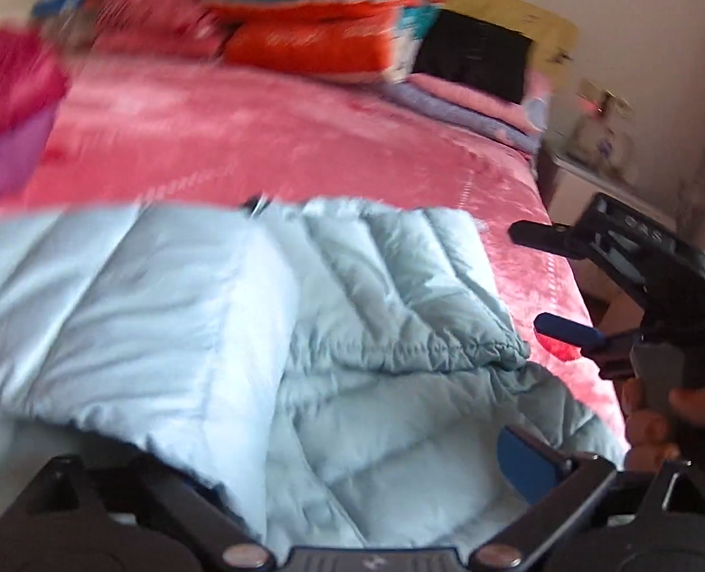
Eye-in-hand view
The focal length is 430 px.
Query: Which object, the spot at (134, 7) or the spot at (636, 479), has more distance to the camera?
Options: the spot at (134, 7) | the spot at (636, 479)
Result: the spot at (134, 7)
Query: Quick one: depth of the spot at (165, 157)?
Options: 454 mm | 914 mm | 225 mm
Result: 454 mm
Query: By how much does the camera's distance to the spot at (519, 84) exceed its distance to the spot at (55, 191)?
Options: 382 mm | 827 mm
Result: 827 mm
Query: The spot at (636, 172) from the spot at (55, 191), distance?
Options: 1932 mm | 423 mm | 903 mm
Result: 1932 mm
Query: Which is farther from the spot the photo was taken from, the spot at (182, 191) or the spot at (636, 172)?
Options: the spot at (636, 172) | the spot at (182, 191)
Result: the spot at (636, 172)
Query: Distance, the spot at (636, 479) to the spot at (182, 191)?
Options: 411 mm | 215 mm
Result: 411 mm
